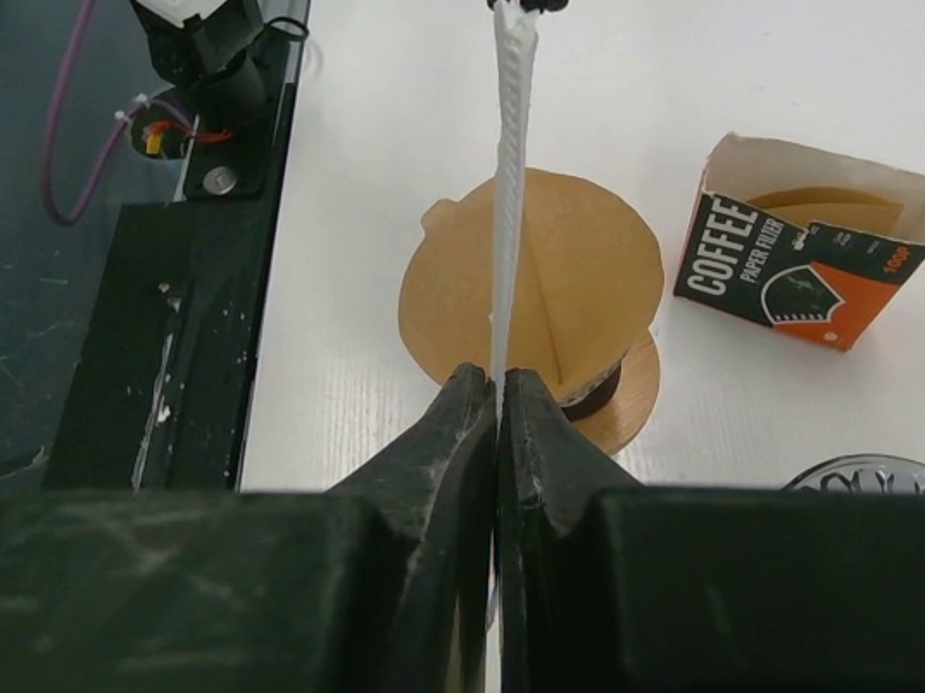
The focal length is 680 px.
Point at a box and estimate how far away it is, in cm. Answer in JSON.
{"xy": [806, 235], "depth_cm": 40.3}
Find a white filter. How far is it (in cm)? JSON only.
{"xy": [515, 26], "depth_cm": 11.0}
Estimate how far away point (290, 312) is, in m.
0.53
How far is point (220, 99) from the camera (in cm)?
56.9
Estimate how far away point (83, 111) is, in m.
0.64
